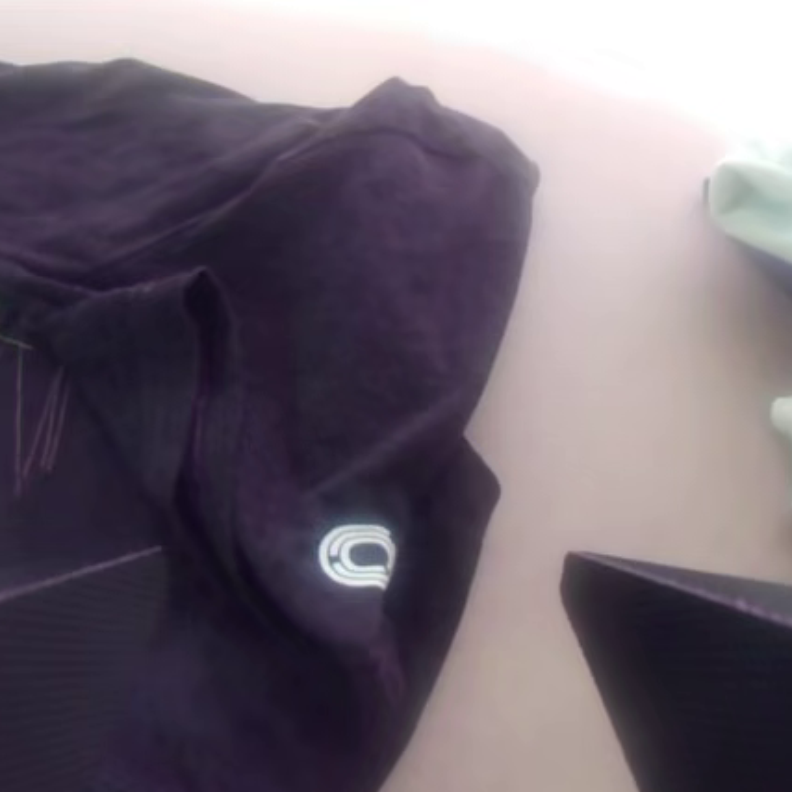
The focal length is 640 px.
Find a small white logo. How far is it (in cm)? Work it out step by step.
Location: (360, 557)
Opposite edges: (318, 557), (396, 557)
Apparent span = 396 - 318 = 78 px
Actual span ≈ 2.2 cm
Depth = focal length × actual span / apparent span = 640 × 2.2 / 78 = 18.1 cm
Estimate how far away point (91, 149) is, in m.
0.280
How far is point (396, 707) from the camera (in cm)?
17.0
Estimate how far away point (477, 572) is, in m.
0.208
